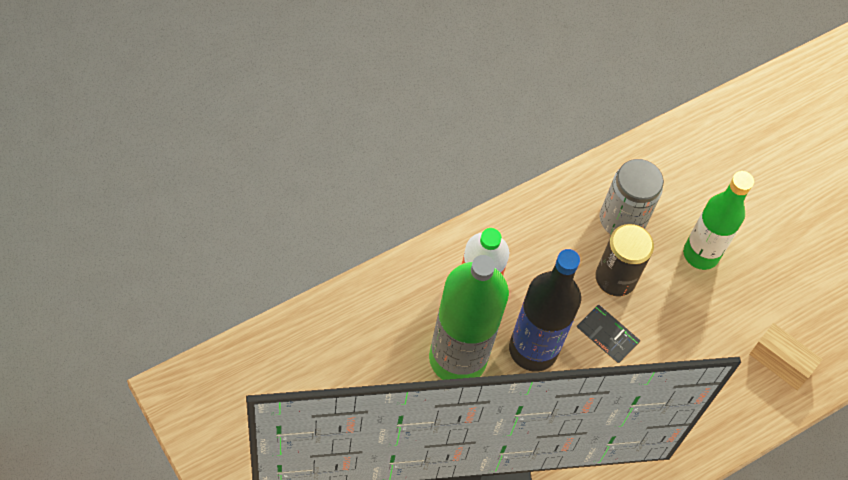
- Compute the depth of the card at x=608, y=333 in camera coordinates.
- 2.15 meters.
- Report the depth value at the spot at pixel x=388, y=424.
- 1.69 meters.
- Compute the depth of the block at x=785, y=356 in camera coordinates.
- 2.10 meters.
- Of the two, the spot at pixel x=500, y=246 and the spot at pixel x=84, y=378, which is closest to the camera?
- The spot at pixel x=500, y=246.
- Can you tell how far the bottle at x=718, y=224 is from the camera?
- 2.09 meters.
